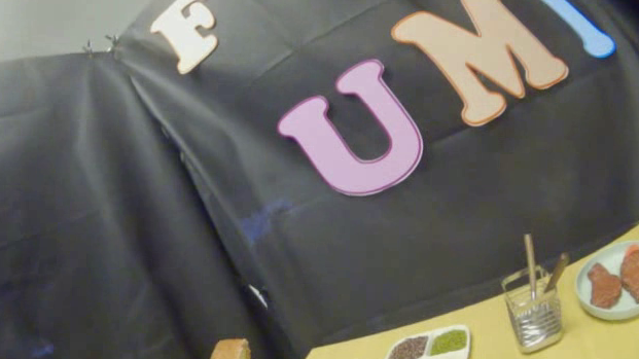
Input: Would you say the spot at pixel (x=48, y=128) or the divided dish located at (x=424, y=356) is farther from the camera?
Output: The spot at pixel (x=48, y=128).
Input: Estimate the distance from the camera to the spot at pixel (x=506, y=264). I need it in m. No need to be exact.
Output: 0.68 metres.
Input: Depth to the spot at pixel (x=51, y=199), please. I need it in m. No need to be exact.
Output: 0.59 metres.
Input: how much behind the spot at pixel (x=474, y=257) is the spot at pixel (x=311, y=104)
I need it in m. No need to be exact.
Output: 0.12 metres.
